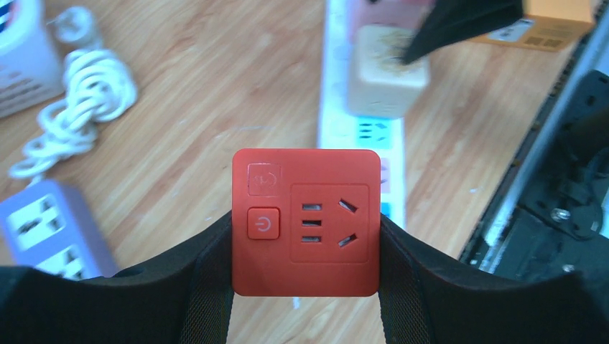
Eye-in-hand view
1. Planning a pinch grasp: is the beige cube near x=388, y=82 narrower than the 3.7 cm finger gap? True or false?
false
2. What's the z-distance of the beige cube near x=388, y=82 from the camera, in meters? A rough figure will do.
roughly 0.24 m
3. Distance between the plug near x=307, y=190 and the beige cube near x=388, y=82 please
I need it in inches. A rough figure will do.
roughly 6 in
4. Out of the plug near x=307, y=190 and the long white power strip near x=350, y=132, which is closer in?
the plug
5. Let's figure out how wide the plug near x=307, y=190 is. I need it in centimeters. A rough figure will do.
roughly 6 cm
